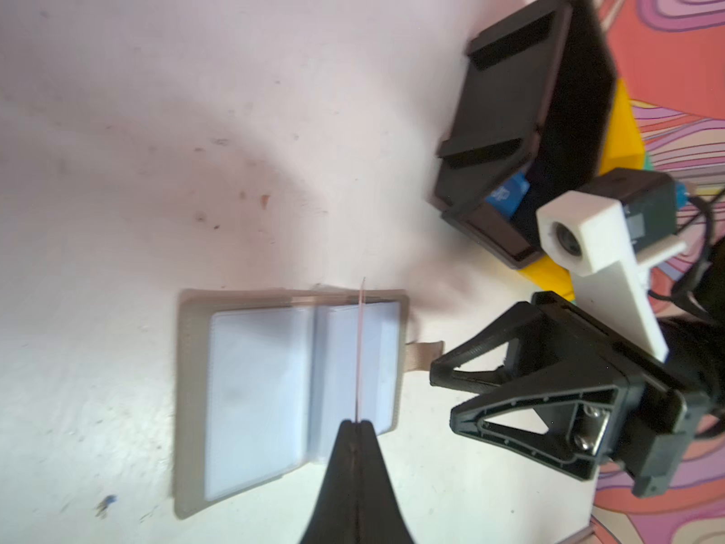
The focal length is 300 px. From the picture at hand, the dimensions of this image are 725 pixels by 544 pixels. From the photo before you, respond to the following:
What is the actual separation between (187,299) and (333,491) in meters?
0.12

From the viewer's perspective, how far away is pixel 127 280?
0.14 metres

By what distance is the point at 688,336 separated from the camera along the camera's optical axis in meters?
0.18

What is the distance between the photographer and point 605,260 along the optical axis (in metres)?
0.14

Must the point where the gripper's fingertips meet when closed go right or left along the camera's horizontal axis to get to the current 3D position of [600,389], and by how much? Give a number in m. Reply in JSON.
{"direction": "right", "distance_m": 0.121}

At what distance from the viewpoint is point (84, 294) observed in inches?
5.01

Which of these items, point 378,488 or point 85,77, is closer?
point 378,488

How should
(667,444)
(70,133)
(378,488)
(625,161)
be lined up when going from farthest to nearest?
(625,161) → (667,444) → (70,133) → (378,488)

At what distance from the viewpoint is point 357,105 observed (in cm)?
20.1

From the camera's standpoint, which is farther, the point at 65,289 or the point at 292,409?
the point at 292,409

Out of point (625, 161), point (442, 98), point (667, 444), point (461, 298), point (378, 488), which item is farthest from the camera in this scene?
point (625, 161)

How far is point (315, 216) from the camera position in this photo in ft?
0.62

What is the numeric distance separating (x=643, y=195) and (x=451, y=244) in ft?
0.48

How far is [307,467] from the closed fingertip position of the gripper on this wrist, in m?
0.14

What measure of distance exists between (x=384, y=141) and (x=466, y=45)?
5.03 inches

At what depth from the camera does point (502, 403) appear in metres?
0.16

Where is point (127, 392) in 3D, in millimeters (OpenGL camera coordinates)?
(-110, -53, -140)

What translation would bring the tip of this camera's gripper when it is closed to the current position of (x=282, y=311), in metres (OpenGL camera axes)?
(-0.044, 0.028, -0.085)

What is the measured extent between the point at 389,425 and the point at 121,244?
0.21 m

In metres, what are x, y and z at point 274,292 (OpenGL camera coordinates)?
(-0.052, -0.011, -0.178)

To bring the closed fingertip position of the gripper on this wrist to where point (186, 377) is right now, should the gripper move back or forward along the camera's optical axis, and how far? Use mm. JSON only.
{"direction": "forward", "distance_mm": 60}

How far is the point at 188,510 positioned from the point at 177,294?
109mm

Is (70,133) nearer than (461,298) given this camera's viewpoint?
Yes

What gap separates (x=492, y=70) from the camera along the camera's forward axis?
0.795 ft

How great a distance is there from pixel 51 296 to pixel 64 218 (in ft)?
0.10

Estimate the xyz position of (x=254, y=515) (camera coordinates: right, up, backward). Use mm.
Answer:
(-66, -138, -185)

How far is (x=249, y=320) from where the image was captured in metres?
0.17
